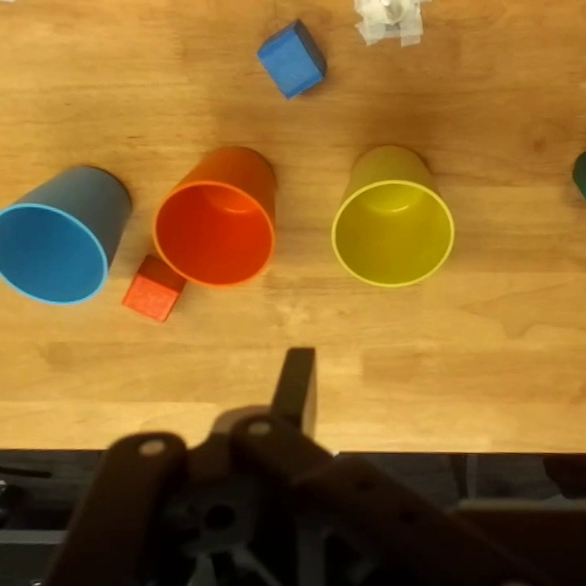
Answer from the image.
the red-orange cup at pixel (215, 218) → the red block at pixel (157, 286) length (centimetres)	8
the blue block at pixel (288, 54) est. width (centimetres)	3
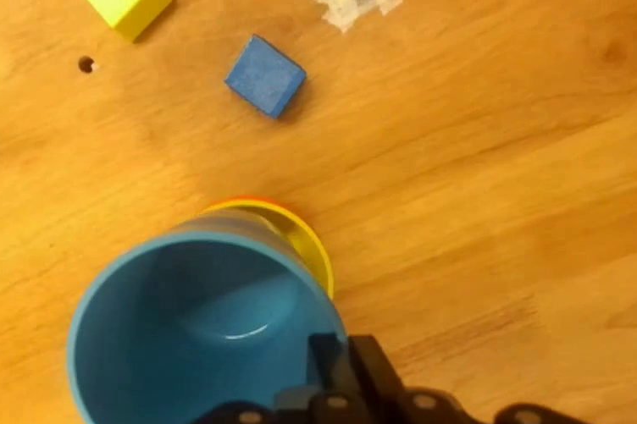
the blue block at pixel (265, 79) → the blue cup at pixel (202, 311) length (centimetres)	14
